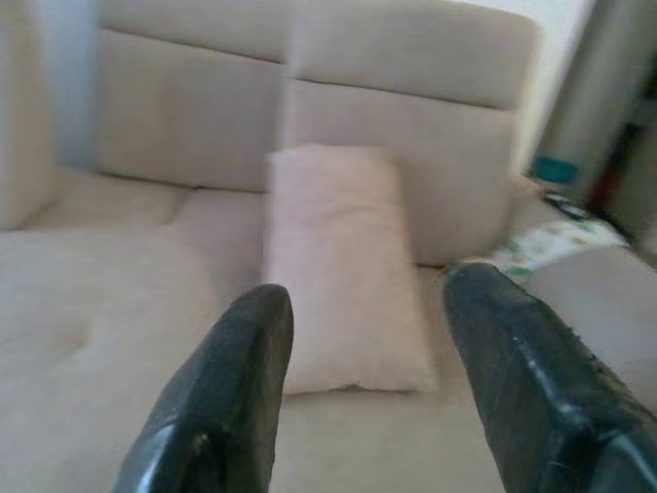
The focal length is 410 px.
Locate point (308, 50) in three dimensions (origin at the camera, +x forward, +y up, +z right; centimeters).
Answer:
(89.3, 43.5, -4.3)

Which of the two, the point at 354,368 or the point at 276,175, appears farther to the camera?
the point at 276,175

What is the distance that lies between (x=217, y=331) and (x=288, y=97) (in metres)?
0.919

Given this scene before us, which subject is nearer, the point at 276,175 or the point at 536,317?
the point at 536,317

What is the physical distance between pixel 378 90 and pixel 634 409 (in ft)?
3.158

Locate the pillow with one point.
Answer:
[339,266]

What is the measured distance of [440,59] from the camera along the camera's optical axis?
3.041 feet

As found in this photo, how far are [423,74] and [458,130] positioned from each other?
0.152m

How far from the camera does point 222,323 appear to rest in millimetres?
77

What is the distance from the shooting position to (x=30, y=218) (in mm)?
993

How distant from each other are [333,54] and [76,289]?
717 millimetres

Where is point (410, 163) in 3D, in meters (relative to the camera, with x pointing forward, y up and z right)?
(0.969, 0.207, 0.189)

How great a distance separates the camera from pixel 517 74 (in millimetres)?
964

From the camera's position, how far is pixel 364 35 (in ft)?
2.932

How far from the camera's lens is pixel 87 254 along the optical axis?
0.912 metres

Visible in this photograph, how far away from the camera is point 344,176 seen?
841mm

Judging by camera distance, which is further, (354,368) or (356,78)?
(356,78)

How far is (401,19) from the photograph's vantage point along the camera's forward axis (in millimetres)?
891
